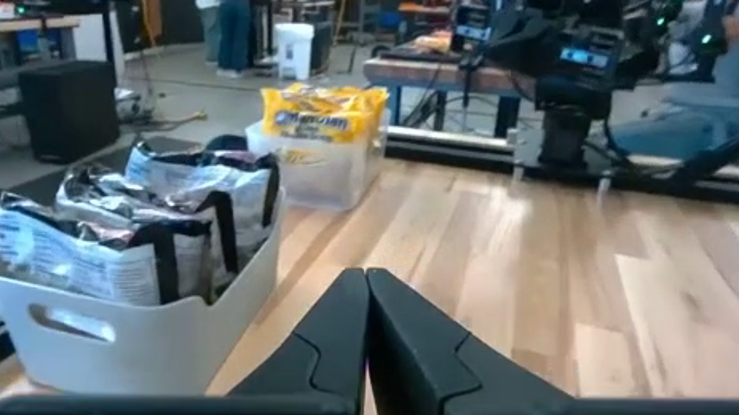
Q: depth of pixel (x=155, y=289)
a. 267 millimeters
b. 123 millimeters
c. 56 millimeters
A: a
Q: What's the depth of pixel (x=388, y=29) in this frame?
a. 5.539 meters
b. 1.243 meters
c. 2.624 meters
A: a
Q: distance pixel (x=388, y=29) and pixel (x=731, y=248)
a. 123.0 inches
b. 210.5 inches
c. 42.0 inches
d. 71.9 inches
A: b
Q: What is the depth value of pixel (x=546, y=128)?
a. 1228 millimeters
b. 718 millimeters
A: b
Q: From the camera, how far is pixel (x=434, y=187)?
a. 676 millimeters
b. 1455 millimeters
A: a
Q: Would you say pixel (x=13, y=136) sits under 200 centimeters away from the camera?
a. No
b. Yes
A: a
